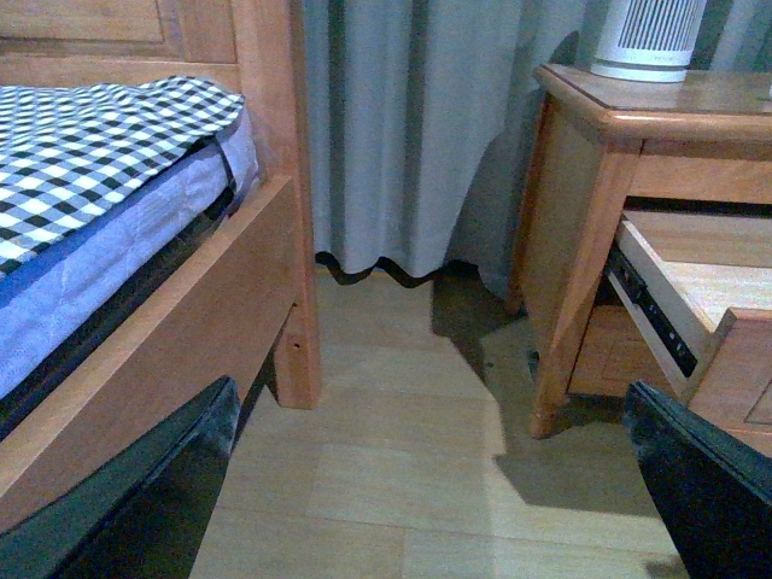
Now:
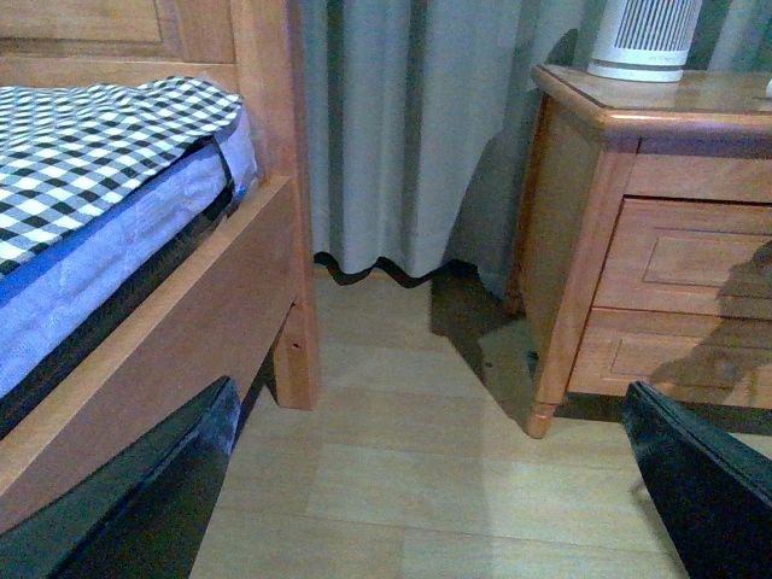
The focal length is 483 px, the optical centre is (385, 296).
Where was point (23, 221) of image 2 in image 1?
[25, 220]
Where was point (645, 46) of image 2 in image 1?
[649, 46]
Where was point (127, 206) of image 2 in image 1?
[128, 206]
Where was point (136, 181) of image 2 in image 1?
[138, 181]
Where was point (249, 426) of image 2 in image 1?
[249, 426]
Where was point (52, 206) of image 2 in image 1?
[54, 206]
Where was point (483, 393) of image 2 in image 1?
[484, 394]
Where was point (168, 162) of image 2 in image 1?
[169, 161]
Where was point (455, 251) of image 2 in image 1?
[456, 251]
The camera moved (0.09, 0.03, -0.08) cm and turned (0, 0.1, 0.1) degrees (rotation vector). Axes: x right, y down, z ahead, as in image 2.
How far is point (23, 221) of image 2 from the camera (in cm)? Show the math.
In image 1: (25, 220)
Lens distortion: small
Without the rotation = (25, 220) rotated by (0, -0.1, -0.1) degrees = (24, 221)
Parallax in x = 24 - 23 = 1 px, too small to triangulate
Depth by eye ~ 25.5 cm
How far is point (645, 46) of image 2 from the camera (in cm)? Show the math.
In image 1: (649, 46)
Lens distortion: small
Without the rotation = (649, 46) rotated by (0, -0.1, -0.1) degrees = (647, 46)
Parallax in x = 647 - 645 = 2 px, too small to triangulate
Depth by eye ~ 63.2 cm
